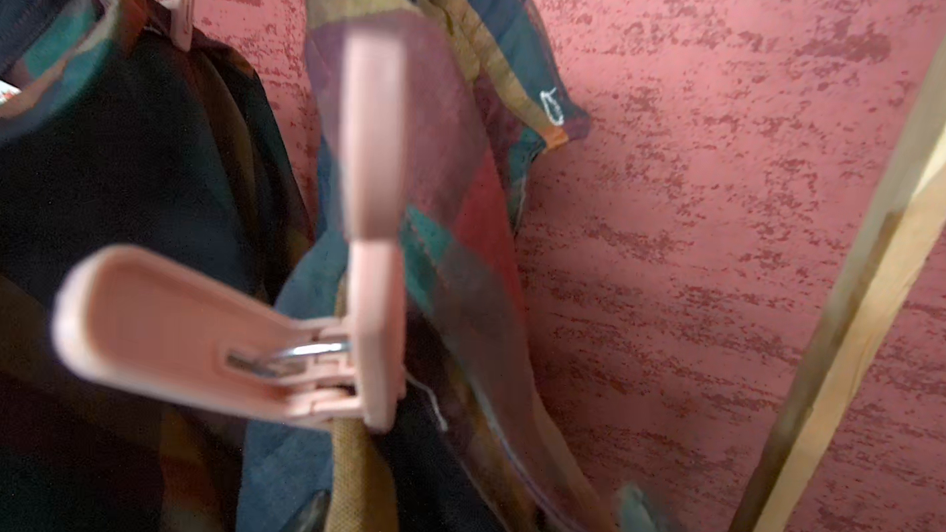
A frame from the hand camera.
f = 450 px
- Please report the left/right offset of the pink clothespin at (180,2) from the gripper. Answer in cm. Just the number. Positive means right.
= -19.5
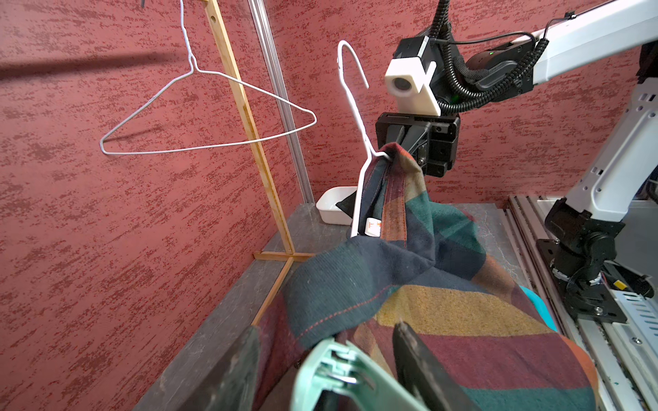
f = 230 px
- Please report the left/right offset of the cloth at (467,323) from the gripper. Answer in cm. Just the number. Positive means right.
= 11.3
